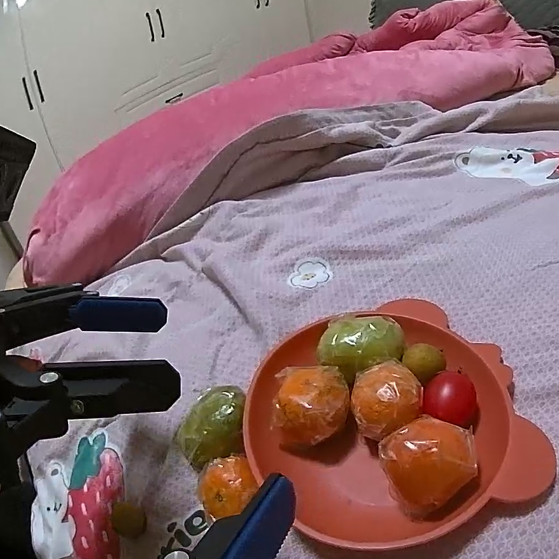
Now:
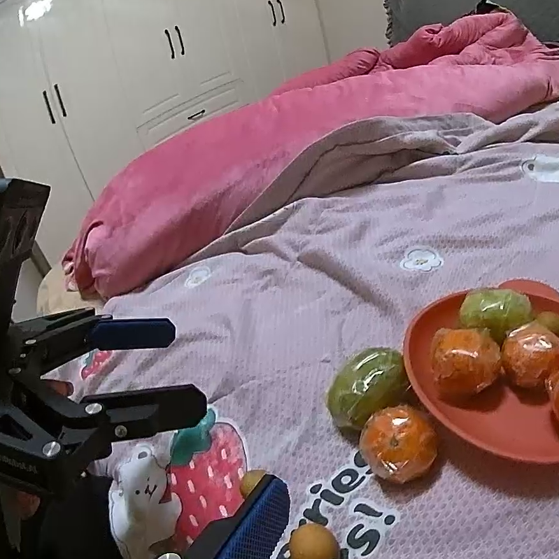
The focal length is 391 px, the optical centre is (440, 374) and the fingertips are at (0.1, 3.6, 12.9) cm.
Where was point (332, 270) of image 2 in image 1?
[224, 285]
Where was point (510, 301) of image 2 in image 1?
[370, 333]
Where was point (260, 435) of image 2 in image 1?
[136, 464]
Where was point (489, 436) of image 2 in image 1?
[314, 502]
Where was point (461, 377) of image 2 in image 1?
[294, 428]
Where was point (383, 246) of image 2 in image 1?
[277, 257]
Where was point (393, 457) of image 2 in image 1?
[217, 512]
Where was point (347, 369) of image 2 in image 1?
[193, 410]
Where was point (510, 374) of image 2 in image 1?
[355, 423]
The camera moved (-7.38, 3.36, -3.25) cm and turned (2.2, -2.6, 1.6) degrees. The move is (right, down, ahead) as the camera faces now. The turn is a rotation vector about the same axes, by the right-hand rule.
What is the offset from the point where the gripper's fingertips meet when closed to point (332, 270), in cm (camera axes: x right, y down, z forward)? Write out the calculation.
Same point in image 1: (224, 285)
Lens distortion: too large to triangulate
Depth ≈ 32.8 cm
Right of the camera ≈ -9.6 cm
Down from the camera ≈ -9.3 cm
From the fingertips = (right, down, depth) - fingertips = (-9.6, -9.3, 32.8) - (0.1, 3.6, 12.9) = (-9.7, -12.9, 19.9) cm
Between the fingers? no
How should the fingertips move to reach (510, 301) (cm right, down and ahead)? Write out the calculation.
Same point in image 1: (370, 333)
Lens distortion: small
With the camera's turn undone = (370, 333) rotated by (-2.2, 2.6, -1.6) degrees = (387, 350)
Disparity in x = 387 - 510 = -123 px
Pixels from centre = 387 - 440 = -53 px
Depth = (focal length × move right - pixels from centre × move ahead) / disparity = (391 × (-7.38) - (-53) × (-3.25)) / (-123) = (-2885.58 - 172.25) / (-123) = -3057.83 / (-123) = 24.9 cm
Right of the camera ≈ 4.6 cm
Down from the camera ≈ -4.8 cm
From the fingertips = (right, down, depth) - fingertips = (4.6, -4.8, 24.9) - (0.1, 3.6, 12.9) = (4.5, -8.4, 12.0) cm
Between the fingers? no
